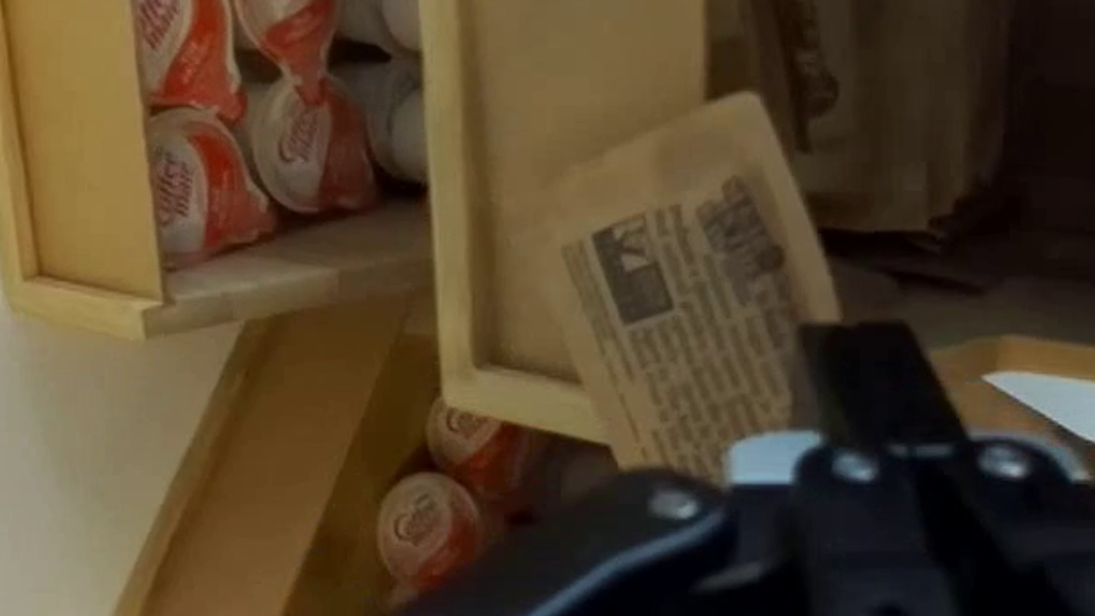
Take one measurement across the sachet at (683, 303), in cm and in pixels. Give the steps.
Real size ~ 3.9 cm
Opposite edges: (568, 352), (819, 247)
Size in the image = sqrt((819 - 568)**2 + (352 - 247)**2) = 272 px
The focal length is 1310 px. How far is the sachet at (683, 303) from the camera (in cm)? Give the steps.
Distance from the camera = focal length * real size / size in the image = 1310 * 3.9 / 272 = 18.8 cm
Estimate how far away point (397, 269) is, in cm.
30.5
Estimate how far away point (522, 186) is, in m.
0.214
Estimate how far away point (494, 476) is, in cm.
41.5
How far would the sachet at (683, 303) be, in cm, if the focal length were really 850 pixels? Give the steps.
Distance from the camera = focal length * real size / size in the image = 850 * 3.9 / 272 = 12.2 cm
